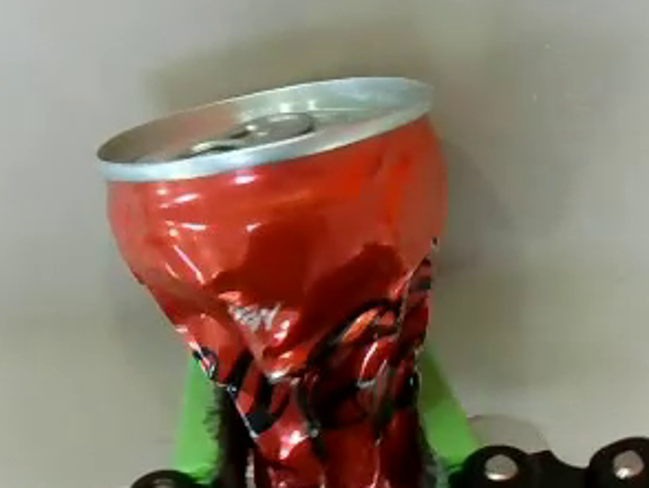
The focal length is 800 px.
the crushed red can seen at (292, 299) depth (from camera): 10.7 cm.
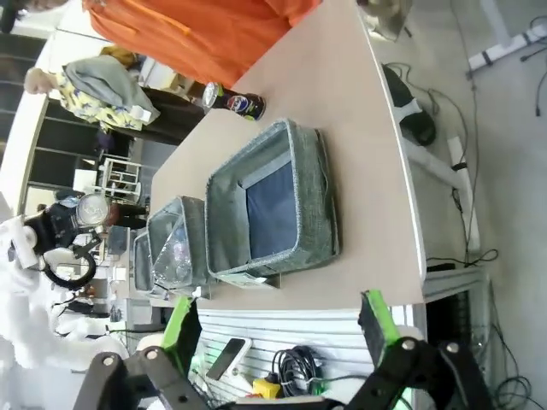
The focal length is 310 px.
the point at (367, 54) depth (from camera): 44.5 cm.
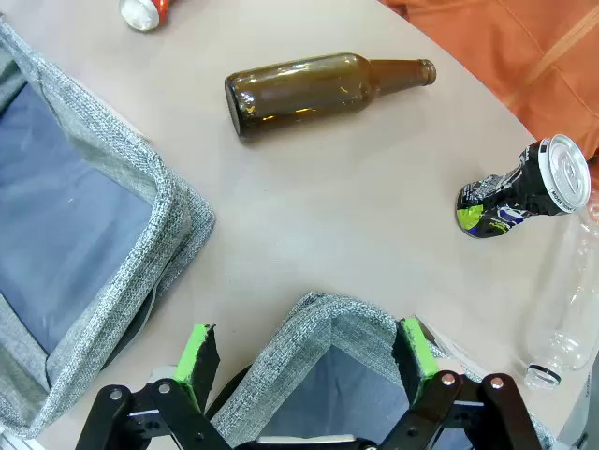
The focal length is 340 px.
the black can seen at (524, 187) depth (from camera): 20.5 cm.
